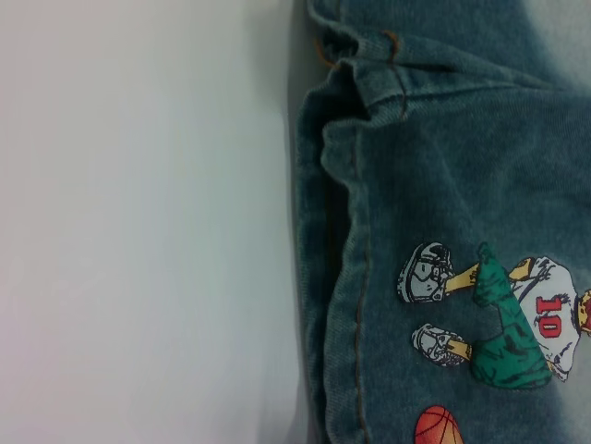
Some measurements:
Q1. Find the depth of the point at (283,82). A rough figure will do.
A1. It's roughly 8 inches from the lens.

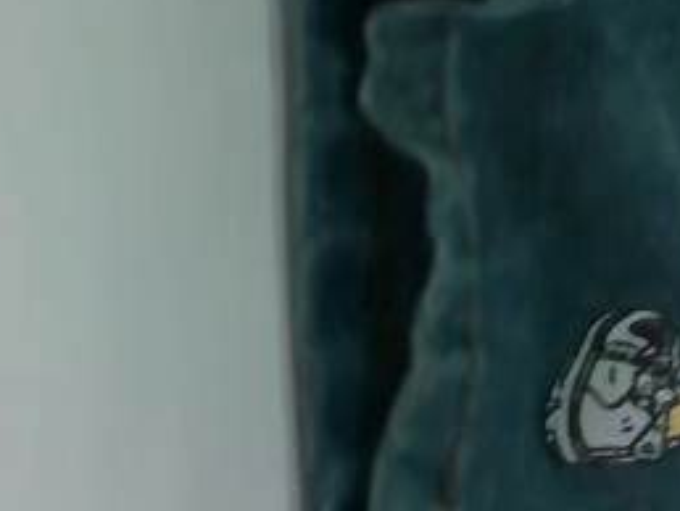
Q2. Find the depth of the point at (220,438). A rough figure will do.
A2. It's roughly 8 inches from the lens.

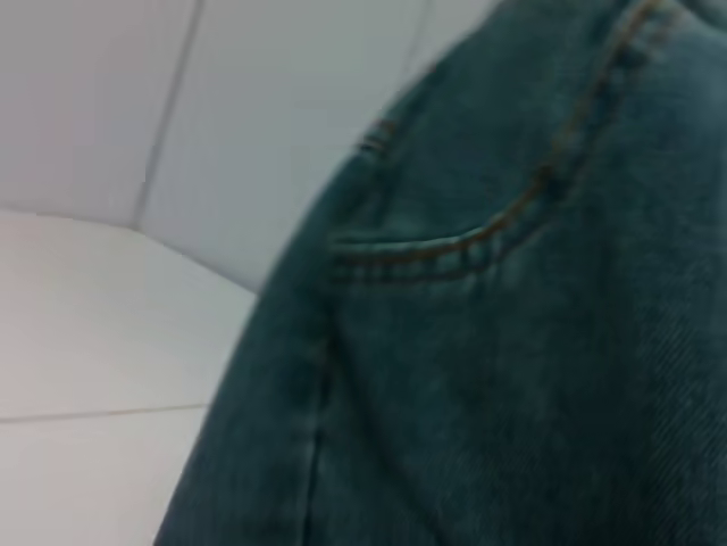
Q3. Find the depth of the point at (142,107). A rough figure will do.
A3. It's roughly 38 inches from the lens.

